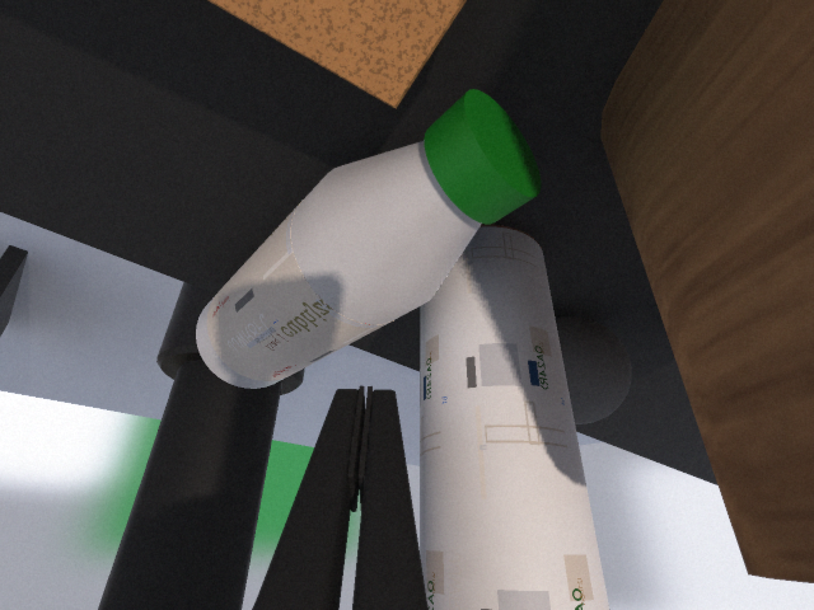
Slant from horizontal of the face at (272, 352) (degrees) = 14
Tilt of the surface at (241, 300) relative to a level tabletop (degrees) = 66
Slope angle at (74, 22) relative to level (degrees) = 0
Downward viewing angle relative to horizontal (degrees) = 30
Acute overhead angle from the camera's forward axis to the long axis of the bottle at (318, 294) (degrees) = 41
